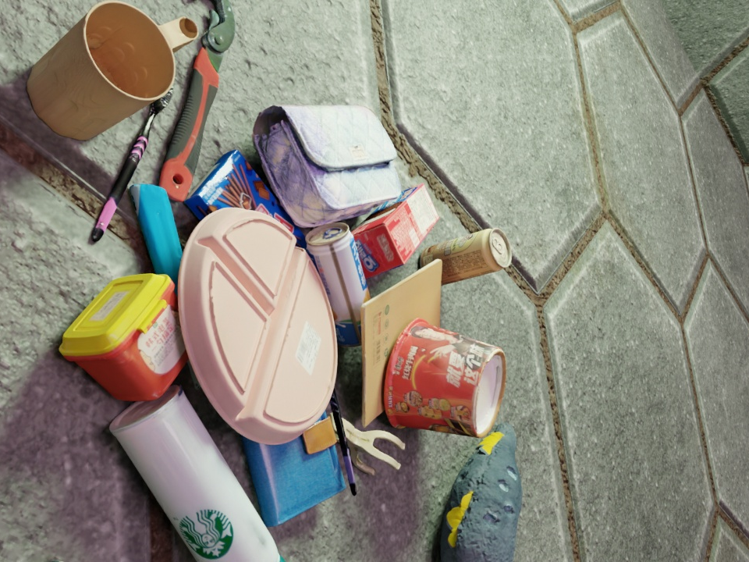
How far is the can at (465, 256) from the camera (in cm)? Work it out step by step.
Opposite edges: (418, 267), (507, 240)
Physical size: about 12.8 cm
Apparent size = sqrt((507 - 418)^2 + (267 - 240)^2) = 93 px
Focal length: about 720 px
Distance from the camera = focal length * physical size / apparent size = 720 * 12.8 / 93 = 99.1 cm
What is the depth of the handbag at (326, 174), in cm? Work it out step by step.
Opposite edges: (258, 154), (397, 154)
Physical size: about 16.1 cm
Apparent size = 397 - 258 = 139 px
Distance from the camera = focal length * physical size / apparent size = 720 * 16.1 / 139 = 83.4 cm
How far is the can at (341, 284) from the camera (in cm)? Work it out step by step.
Opposite edges: (317, 226), (358, 344)
Physical size: about 13.9 cm
Apparent size = sqrt((358 - 317)^2 + (344 - 226)^2) = 125 px
Distance from the camera = focal length * physical size / apparent size = 720 * 13.9 / 125 = 80.1 cm
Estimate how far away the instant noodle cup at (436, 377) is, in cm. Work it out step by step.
Opposite edges: (384, 376), (506, 376)
Physical size: about 14.5 cm
Apparent size = 506 - 384 = 122 px
Distance from the camera = focal length * physical size / apparent size = 720 * 14.5 / 122 = 85.6 cm
